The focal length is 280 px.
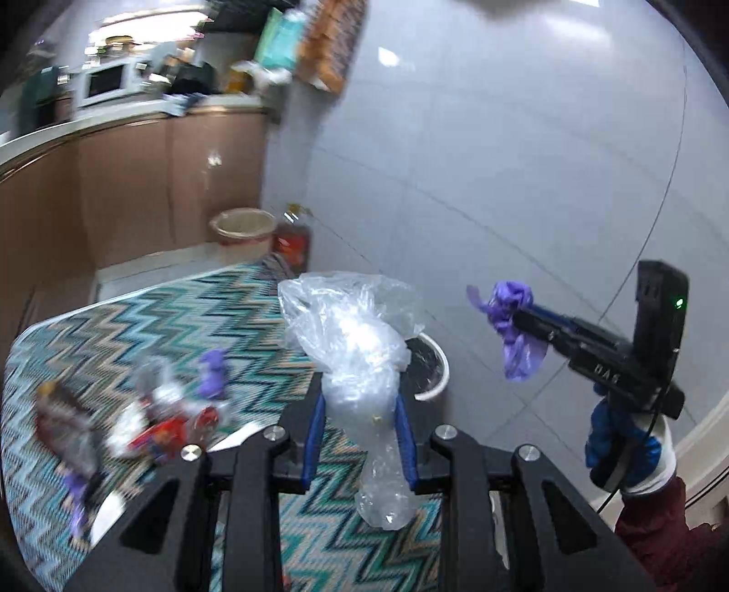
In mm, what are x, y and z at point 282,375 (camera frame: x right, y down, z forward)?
(-99, 87, 335)

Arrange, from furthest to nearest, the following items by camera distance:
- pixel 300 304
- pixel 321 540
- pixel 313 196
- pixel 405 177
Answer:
pixel 313 196, pixel 405 177, pixel 321 540, pixel 300 304

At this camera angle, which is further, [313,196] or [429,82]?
[313,196]

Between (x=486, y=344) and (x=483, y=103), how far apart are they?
23.66 inches

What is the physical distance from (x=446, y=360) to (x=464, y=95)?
0.688m

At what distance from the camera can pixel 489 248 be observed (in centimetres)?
59.4

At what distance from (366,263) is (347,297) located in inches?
33.00

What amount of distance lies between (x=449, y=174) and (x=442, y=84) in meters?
0.257

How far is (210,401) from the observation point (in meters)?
0.255

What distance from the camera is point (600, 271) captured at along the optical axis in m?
0.394

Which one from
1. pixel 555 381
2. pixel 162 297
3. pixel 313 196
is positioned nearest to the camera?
pixel 162 297

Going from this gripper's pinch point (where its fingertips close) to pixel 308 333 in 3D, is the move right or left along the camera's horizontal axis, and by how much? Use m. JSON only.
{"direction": "left", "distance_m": 0.026}

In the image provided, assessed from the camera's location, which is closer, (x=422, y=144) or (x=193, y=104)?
(x=422, y=144)

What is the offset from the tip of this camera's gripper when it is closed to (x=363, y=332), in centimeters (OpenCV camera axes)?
(0.2, -2.2, 0.2)

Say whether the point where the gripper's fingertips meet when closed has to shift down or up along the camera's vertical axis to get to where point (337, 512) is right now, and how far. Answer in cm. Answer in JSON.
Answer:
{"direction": "down", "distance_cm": 16.6}

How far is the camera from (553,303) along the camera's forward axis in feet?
1.627

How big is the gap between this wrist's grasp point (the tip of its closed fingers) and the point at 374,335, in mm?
22

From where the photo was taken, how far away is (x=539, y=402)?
55.9cm

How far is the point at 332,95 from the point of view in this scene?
867 mm

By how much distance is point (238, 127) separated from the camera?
0.959m

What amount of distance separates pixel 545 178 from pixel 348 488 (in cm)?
62.3

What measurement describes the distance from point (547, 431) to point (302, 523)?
642 mm

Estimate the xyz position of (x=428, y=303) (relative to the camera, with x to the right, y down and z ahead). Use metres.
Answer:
(0.193, -0.009, 0.795)

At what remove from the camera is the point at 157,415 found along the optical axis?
21.8 cm

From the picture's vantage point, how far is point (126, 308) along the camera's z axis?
0.331 m

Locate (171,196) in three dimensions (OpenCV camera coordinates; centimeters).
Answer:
(-84.3, -49.1, 96.1)

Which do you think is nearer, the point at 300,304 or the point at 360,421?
the point at 360,421
